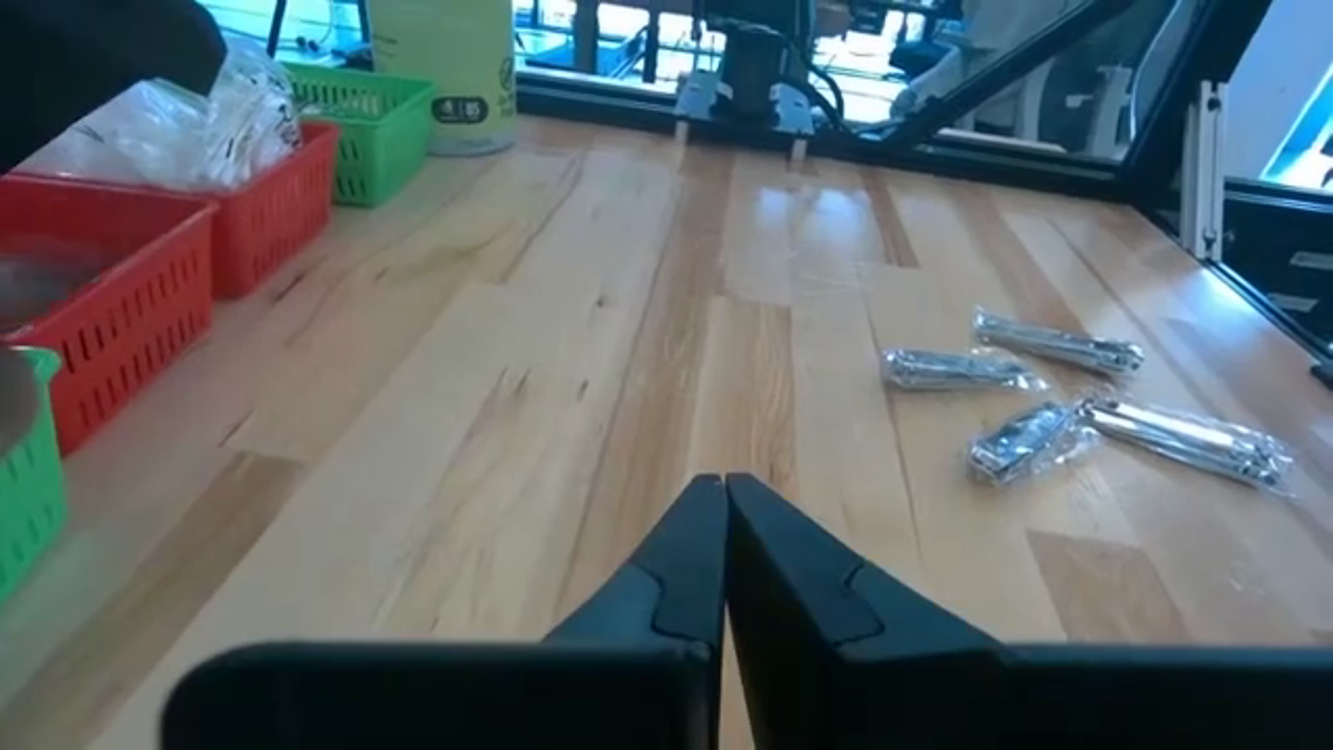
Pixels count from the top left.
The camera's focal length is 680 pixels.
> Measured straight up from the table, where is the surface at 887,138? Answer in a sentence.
Relative to the table, the height of the surface at 887,138 is 24 mm.
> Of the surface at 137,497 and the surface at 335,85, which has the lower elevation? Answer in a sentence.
The one that's lower is the surface at 137,497.
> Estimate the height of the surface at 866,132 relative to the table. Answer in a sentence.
Relative to the table, the height of the surface at 866,132 is 22 mm.
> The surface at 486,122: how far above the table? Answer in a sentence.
Measured up from the table, the surface at 486,122 is at 26 mm.
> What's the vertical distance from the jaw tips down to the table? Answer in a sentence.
The fingertips are 103 mm off the table.
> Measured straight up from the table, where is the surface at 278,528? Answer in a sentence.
Measured up from the table, the surface at 278,528 is at 0 mm.
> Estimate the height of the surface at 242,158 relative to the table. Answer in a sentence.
Relative to the table, the height of the surface at 242,158 is 65 mm.
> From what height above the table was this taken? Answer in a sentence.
The camera is 181 mm above the table.
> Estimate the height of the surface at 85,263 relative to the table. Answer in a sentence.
The surface at 85,263 is 28 mm above the table.
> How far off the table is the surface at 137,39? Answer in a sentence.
Measured up from the table, the surface at 137,39 is at 137 mm.
